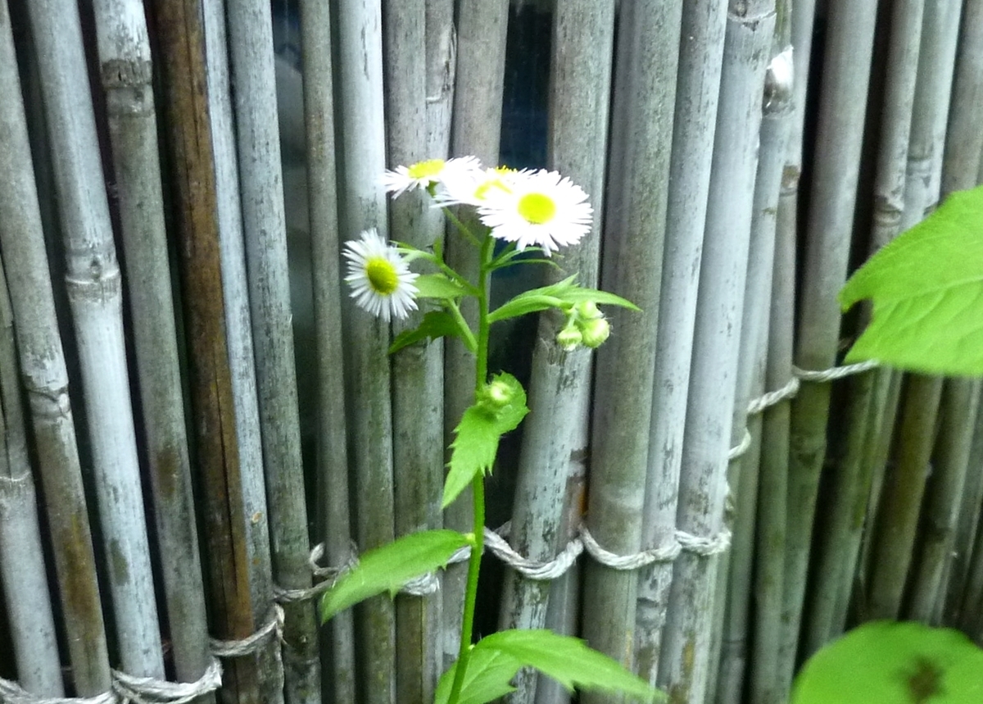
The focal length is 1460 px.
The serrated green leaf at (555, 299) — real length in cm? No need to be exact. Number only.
3
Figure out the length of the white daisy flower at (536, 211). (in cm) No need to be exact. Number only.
2
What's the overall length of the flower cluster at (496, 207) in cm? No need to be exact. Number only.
4
